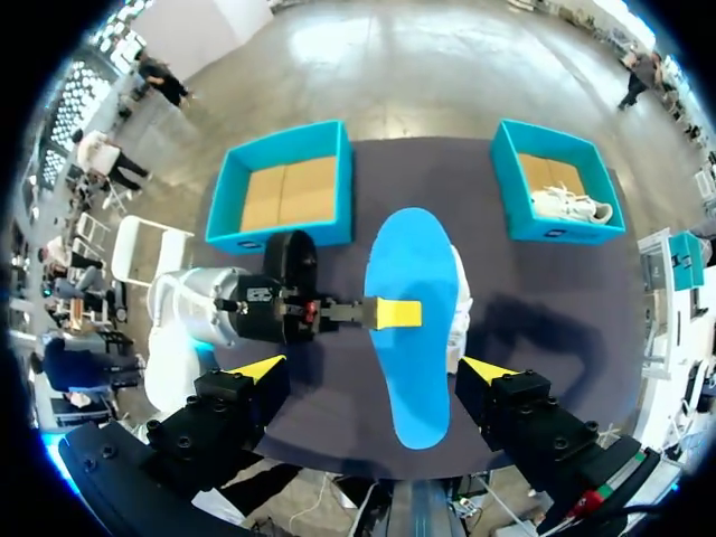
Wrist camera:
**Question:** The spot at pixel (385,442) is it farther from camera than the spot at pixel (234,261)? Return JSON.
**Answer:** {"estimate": false}

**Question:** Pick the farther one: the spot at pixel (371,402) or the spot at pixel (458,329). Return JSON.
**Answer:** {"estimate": "spot at pixel (371,402)"}

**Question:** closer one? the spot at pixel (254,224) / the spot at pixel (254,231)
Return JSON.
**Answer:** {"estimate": "spot at pixel (254,231)"}

